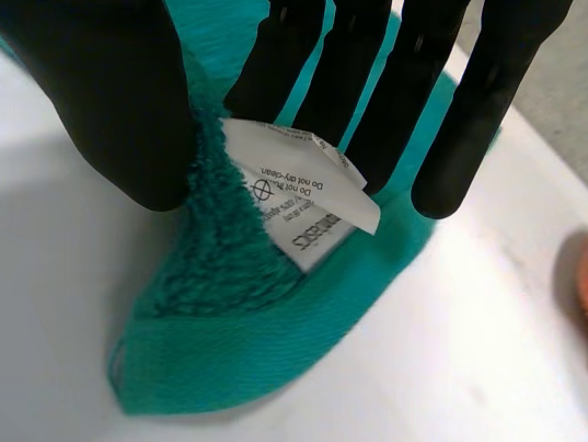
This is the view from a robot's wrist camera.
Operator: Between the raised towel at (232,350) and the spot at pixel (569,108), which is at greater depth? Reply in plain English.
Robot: The spot at pixel (569,108) is the farther one.
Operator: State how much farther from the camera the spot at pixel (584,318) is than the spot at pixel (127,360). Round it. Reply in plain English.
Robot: My estimate is 6 inches.
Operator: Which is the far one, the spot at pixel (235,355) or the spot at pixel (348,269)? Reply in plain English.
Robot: The spot at pixel (348,269), it's more distant.
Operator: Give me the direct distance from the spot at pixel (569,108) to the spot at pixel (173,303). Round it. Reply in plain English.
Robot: Straight line: 23 inches.
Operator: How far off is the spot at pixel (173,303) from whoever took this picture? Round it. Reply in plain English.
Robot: 4 inches from the camera.
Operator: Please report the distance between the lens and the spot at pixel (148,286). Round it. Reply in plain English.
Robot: 4 inches from the camera.
